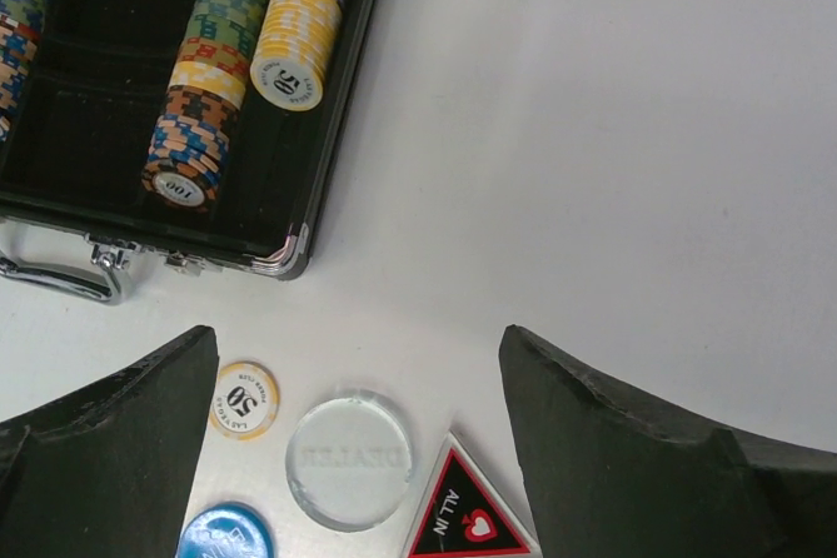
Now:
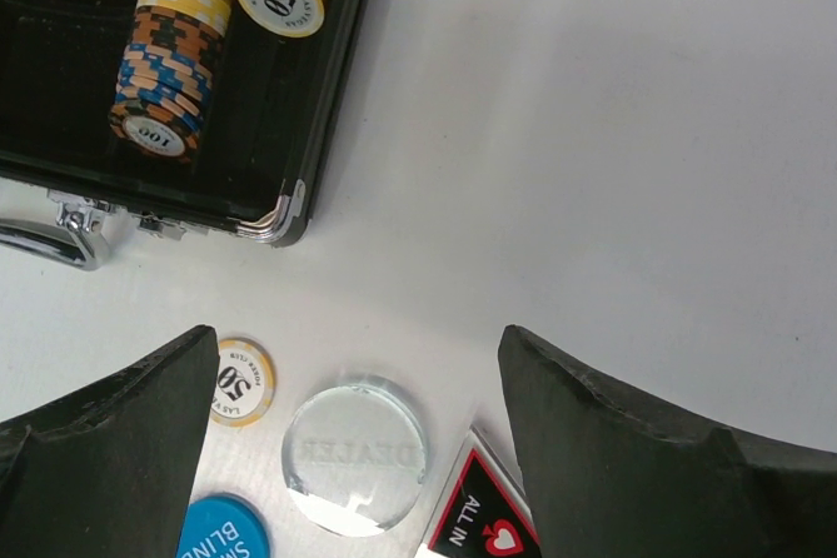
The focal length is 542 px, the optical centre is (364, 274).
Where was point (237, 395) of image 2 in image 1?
[244, 412]
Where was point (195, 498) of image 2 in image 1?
[204, 505]
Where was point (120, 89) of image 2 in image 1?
[153, 150]
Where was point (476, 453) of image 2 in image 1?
[454, 452]
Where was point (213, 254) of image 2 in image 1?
[225, 289]
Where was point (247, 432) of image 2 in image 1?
[253, 444]
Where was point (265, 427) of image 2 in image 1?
[270, 439]
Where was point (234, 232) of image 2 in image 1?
[248, 266]
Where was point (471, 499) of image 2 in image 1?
[451, 493]
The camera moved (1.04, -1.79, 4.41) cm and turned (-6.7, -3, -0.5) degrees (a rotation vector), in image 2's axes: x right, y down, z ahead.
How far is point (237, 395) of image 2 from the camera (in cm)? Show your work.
In image 1: (244, 412)
Lens distortion: small
Corrected for the turn = (244, 412) rotated by (6.7, 3, 0.5) degrees = (275, 344)
Parallax in y = 344 − 395 = -51 px
Pixels from centre = 344 − 274 = 70 px
Depth = (focal length × move down − pixels from centre × move ahead) / parallax = (542 × (-1.79) − 70 × 4.41) / (-51) = (-970.18 − 308.7) / (-51) = -1278.88 / (-51) = 25.1 cm
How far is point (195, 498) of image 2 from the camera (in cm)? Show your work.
In image 1: (204, 505)
Lens distortion: small
Corrected for the turn = (204, 505) rotated by (6.7, 3, 0.5) degrees = (239, 430)
Parallax in y = 430 − 498 = -68 px
Pixels from centre = 430 − 274 = 156 px
Depth = (focal length × move down − pixels from centre × move ahead) / parallax = (542 × (-1.79) − 156 × 4.41) / (-68) = (-970.18 − 687.96) / (-68) = -1658.14 / (-68) = 24.4 cm
